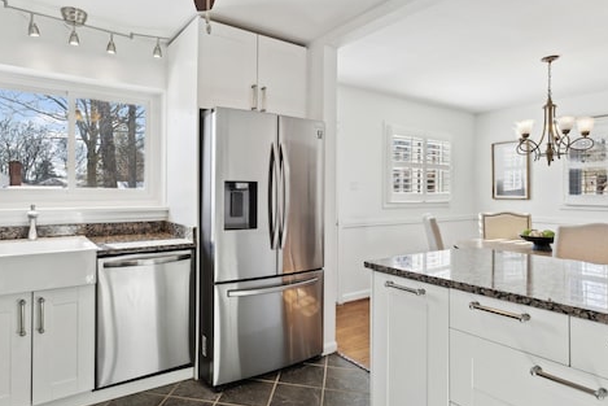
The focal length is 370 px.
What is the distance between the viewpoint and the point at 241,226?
7.86 feet

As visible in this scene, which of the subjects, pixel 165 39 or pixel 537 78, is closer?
pixel 165 39

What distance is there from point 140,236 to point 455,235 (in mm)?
4652

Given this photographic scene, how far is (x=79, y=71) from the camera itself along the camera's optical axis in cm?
244

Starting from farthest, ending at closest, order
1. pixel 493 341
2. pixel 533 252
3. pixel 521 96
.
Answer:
pixel 521 96 > pixel 533 252 > pixel 493 341

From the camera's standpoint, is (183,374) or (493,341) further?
(183,374)

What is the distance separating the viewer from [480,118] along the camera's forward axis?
5972mm

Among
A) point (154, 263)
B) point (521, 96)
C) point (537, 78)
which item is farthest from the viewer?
point (521, 96)

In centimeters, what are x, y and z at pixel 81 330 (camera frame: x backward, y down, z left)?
(-200, 72, 127)

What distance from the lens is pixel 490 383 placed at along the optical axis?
1387mm

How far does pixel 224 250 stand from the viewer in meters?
2.30

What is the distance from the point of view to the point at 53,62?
91.9 inches

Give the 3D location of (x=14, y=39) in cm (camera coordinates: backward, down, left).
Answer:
(-218, -107, 189)

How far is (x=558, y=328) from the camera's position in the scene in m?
1.23

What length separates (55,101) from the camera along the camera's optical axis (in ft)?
8.26

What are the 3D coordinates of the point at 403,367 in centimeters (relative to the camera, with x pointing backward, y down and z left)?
(-167, 70, -41)

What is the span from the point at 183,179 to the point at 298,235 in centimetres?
91

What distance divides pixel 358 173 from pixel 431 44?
1616 mm

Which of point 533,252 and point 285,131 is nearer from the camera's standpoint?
point 285,131

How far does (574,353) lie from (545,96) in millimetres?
4843

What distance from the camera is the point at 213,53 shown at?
241cm

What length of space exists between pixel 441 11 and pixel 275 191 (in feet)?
5.55

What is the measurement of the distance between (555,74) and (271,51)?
323cm
